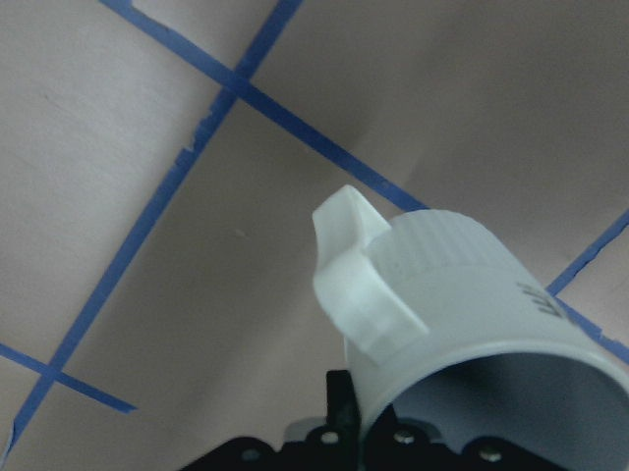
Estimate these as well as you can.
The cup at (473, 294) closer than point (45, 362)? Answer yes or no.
yes
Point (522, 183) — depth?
about 25.7 cm
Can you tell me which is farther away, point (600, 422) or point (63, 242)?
point (63, 242)
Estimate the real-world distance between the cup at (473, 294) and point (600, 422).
about 6.1 cm
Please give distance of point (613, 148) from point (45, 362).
about 37.5 cm
